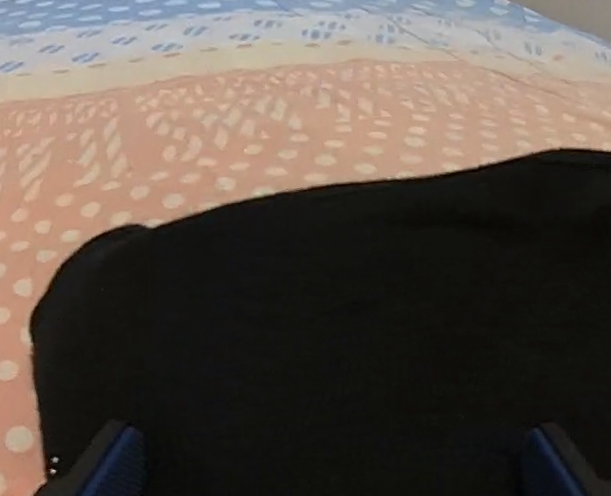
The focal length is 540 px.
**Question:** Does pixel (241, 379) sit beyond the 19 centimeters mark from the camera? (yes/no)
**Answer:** No

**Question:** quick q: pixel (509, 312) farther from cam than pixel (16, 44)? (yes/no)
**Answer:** No

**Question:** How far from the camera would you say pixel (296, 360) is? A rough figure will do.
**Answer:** 14 centimeters.

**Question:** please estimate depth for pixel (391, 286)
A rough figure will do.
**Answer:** Estimated at 16 centimeters.

